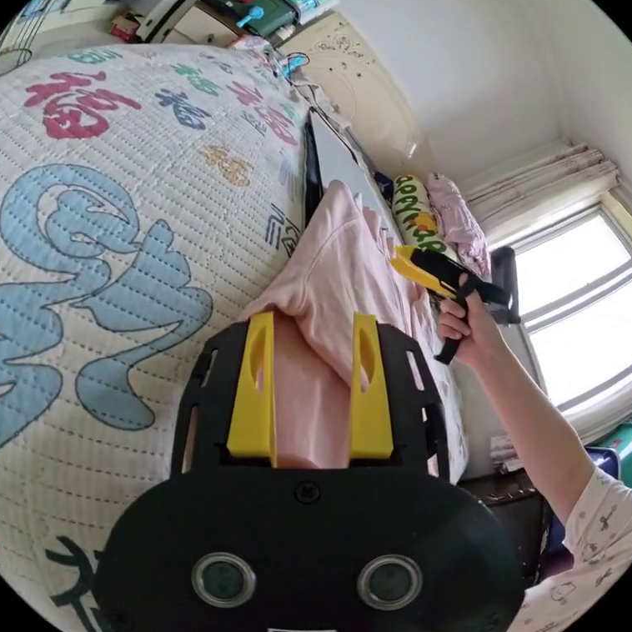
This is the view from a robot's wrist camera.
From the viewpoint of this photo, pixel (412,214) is 179.6cm away.
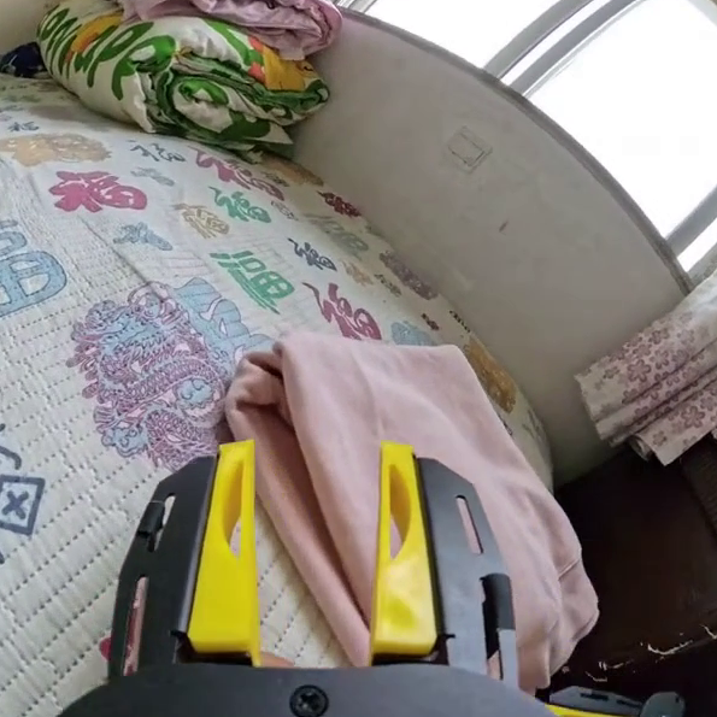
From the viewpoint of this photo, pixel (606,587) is 50.3cm away.
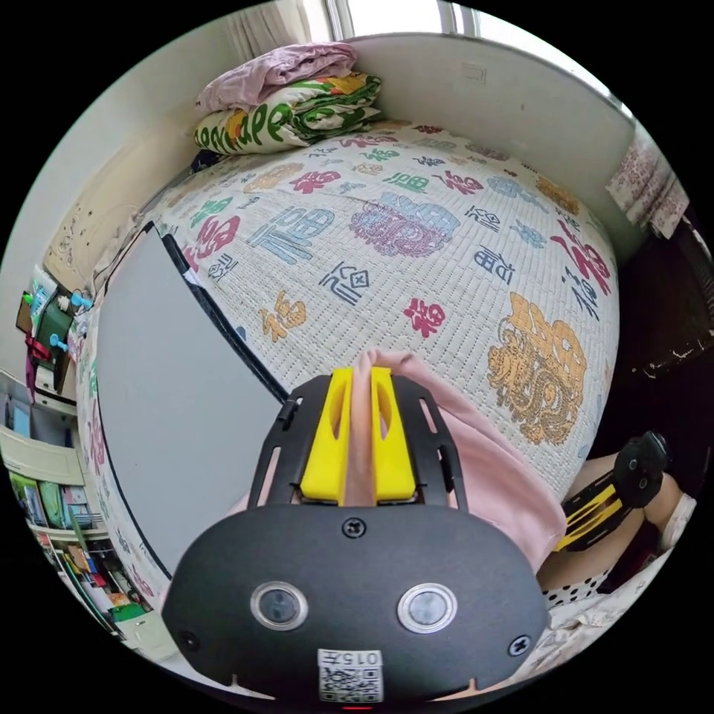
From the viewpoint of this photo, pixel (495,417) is 26.5cm away.
